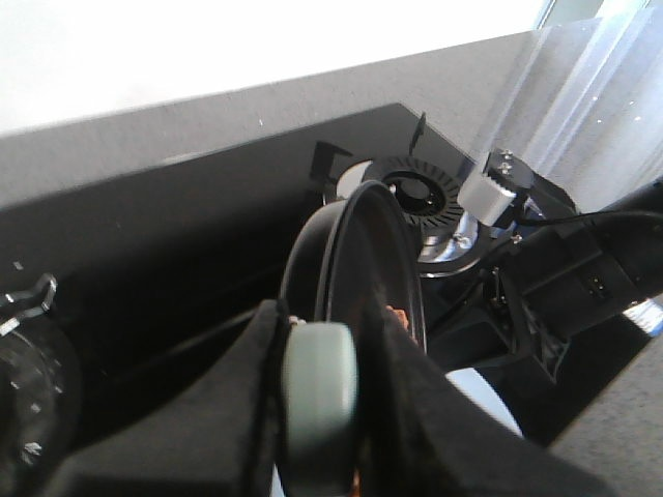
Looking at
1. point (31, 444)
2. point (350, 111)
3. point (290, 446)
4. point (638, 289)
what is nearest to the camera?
point (290, 446)

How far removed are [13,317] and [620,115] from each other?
2.877 feet

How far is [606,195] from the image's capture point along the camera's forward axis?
2.166 ft

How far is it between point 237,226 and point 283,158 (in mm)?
127

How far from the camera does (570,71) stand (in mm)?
937

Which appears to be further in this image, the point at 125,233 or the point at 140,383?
the point at 125,233

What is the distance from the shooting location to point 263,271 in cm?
45.8

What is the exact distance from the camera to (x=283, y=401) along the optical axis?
9.1cm

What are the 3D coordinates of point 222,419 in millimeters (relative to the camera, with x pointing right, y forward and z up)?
(-15, 70, -27)

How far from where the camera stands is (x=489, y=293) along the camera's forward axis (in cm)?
30.9

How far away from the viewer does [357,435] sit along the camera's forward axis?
9.4cm

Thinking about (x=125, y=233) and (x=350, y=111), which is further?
(x=350, y=111)

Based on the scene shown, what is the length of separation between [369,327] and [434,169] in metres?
0.476

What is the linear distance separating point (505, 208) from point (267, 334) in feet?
0.703

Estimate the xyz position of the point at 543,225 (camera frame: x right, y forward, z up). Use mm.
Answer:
(119, 287, 0)

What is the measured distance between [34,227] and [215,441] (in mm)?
460

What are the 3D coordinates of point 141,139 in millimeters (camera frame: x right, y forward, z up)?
(-212, 566, 96)

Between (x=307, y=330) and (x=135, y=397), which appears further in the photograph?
(x=135, y=397)

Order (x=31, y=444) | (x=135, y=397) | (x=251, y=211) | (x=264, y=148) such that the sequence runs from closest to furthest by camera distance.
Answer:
(x=31, y=444) < (x=135, y=397) < (x=251, y=211) < (x=264, y=148)

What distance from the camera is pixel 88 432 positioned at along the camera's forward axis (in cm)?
33.4

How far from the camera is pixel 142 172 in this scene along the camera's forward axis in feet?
1.736

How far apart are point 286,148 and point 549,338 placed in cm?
39.6

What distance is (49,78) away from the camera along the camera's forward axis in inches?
19.25
